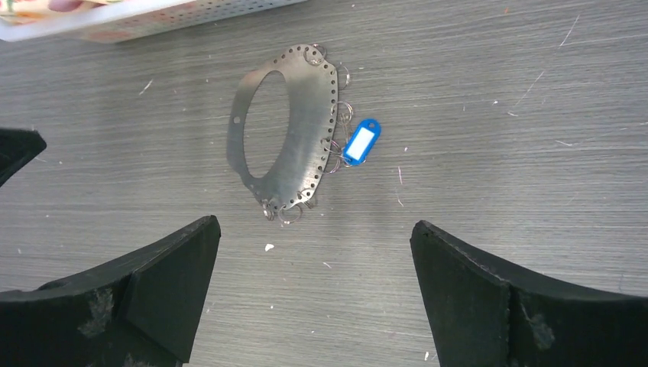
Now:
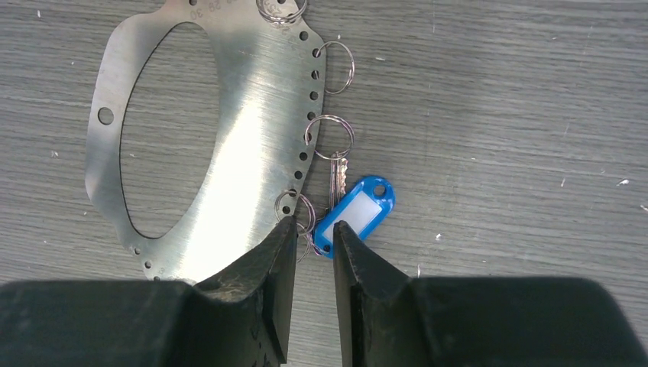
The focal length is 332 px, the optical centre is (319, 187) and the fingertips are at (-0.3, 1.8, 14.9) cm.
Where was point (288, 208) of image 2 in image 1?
[325, 149]
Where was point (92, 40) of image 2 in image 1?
[229, 86]
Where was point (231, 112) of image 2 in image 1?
[294, 106]
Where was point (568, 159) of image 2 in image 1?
[463, 96]
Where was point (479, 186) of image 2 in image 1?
[421, 119]
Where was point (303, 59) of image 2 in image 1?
[326, 76]
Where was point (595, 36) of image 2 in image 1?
[459, 38]
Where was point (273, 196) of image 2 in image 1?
[318, 142]
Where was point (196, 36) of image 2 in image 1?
[277, 75]
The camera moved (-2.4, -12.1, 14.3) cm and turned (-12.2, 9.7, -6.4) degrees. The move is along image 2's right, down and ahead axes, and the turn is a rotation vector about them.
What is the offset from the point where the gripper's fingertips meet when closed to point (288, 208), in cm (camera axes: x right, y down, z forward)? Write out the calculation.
Same point in image 1: (325, 149)
Lens distortion: small
Corrected for the turn = (325, 149) rotated by (12.2, -9.7, 6.4) degrees = (276, 71)
Shift in y = 71 - 208 = -137 px
Pixels from centre = 71 - 187 = -116 px
Depth = (focal length * move down - pixels from centre * move ahead) / shift = (332 * (-12.1) - (-116) * 14.3) / (-137) = (-4017.2 - (-1658.8)) / (-137) = -2358.4 / (-137) = 17.2 cm
Right of the camera = (x - centre x) * depth / focal length = (288 - 319) * 17.2 / 332 = -1.6 cm
Down from the camera = (y - centre y) * depth / focal length = (208 - 187) * 17.2 / 332 = 1.1 cm
From the fingertips = (right, down, depth) - fingertips = (-1.6, 1.1, 17.2) - (-0.3, 1.8, 14.9) = (-1.3, -0.7, 2.3) cm
If I closed now, would that point be between the fingertips? no
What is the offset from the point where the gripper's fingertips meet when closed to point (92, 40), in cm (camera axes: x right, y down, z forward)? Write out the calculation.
Same point in image 1: (229, 86)
Lens distortion: small
Corrected for the turn = (229, 86) rotated by (12.2, -9.7, 6.4) degrees = (171, -23)
Shift in x = 171 - 92 = 79 px
Pixels from centre = 171 - 319 = -148 px
Depth = (focal length * move right - pixels from centre * move ahead) / shift = (332 * (-2.4) - (-148) * 14.3) / 79 = (-796.8 - (-2116.4)) / 79 = 1319.6 / 79 = 16.7 cm
Right of the camera: about -11.6 cm
Down from the camera: about -7.5 cm
From the fingertips = (right, down, depth) - fingertips = (-11.6, -7.5, 16.7) - (-0.3, 1.8, 14.9) = (-11.3, -9.3, 1.8) cm
If I closed now, would that point be between the fingertips? no
